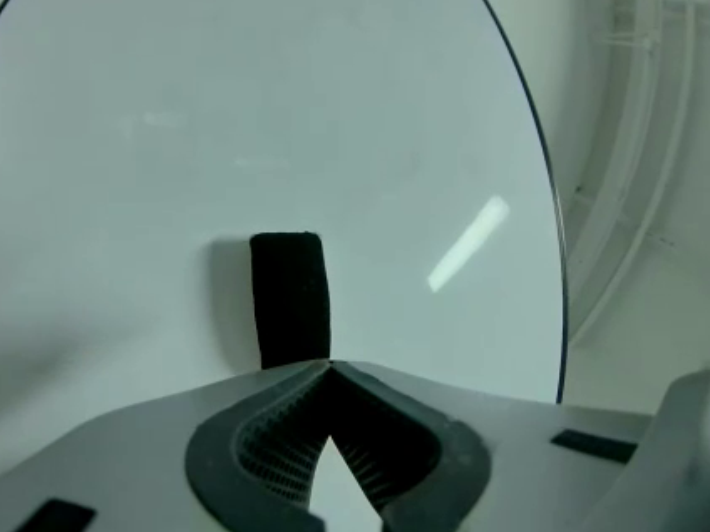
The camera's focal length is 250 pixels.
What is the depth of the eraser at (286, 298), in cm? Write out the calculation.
Physical size ≈ 5.3 cm
Edge pixels: (253, 302), (328, 295)
Size in pixels = √((328 - 253)² + (302 - 295)²) = 75 px
Distance from the camera = focal length · physical size / size in pixels = 250 · 5.3 / 75 = 17.7 cm
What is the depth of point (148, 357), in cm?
16.5
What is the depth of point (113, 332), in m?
0.158
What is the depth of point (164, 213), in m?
0.180
